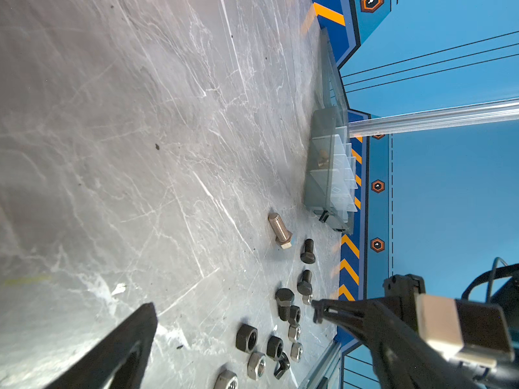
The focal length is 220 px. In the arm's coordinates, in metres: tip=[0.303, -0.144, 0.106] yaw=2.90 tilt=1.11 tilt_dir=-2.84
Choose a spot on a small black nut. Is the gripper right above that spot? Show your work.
Small black nut: at (247, 338)
Spot straight below the gripper: (132, 277)
Gap right in the image: about 0.114 m
Gap up in the image: about -0.092 m
Image right, in the arm's axes = (cos(yaw), sin(yaw)) = (cos(2.90), sin(2.90)) = (-0.971, 0.239)
Image up, in the arm's axes = (-sin(yaw), cos(yaw)) = (-0.239, -0.971)
Move = gap right * image right + gap up * image up = 0.114 * (-0.971, 0.239) + (-0.092) * (-0.239, -0.971) = (-0.089, 0.117) m
New position = tip + move = (0.303, -0.144) + (-0.089, 0.117) = (0.214, -0.027) m
Distance to move = sqrt((-0.089)^2 + 0.117^2) = 0.147 m
Lined up (within 0.02 m)? 0.147 >= 0.02, so no
